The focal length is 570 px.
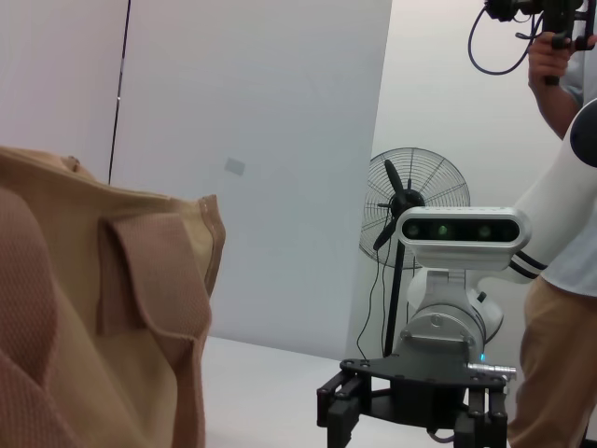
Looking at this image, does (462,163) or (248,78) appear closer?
(248,78)

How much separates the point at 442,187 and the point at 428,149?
16.3 centimetres

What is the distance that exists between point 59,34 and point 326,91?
0.377 metres

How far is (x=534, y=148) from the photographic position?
7.272 feet

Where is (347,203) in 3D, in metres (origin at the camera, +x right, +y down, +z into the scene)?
(0.086, -0.035, 0.880)

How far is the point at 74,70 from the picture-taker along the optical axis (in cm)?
78.9

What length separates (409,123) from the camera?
226.8 cm

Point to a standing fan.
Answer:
(415, 201)

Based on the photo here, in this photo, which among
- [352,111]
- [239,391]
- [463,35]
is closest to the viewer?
[239,391]

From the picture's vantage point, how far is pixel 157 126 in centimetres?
90.5

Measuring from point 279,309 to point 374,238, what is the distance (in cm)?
158.7

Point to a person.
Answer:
(559, 279)

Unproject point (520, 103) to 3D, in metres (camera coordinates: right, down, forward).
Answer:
(0.876, -0.475, 2.207)

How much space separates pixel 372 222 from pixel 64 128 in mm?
1783

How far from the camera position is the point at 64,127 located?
78.9 cm

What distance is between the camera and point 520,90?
2.203 meters

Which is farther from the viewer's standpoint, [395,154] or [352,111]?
[395,154]

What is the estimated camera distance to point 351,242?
88.6 centimetres

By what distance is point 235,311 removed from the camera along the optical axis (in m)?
0.918
